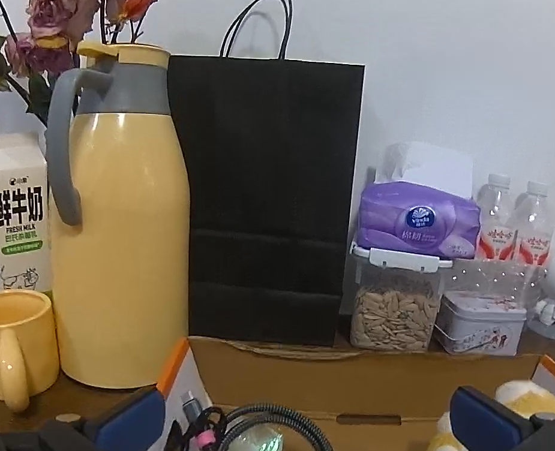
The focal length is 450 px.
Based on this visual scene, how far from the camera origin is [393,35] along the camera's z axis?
0.566 metres

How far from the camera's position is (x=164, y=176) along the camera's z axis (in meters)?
0.384

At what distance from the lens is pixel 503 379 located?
355mm

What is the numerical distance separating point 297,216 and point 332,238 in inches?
1.82

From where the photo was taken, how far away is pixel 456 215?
1.503ft

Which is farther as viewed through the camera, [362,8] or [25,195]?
[362,8]

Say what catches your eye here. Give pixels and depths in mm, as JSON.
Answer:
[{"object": "open cardboard box", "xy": [371, 376], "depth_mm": 355}]

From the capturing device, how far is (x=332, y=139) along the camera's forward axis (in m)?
0.480

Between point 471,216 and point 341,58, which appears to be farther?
point 341,58

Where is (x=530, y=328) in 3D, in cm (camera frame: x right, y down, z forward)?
(39.2, 15.2, 60.1)

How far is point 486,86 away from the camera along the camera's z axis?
574mm

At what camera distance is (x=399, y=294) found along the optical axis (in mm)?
492

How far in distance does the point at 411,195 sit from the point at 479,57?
26.6 cm

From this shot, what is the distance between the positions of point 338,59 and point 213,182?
0.243m

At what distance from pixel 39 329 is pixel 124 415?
0.304 m

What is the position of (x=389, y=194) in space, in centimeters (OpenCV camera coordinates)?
(12.4, -3.7, 49.0)

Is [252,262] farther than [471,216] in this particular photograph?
Yes

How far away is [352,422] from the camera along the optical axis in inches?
13.97
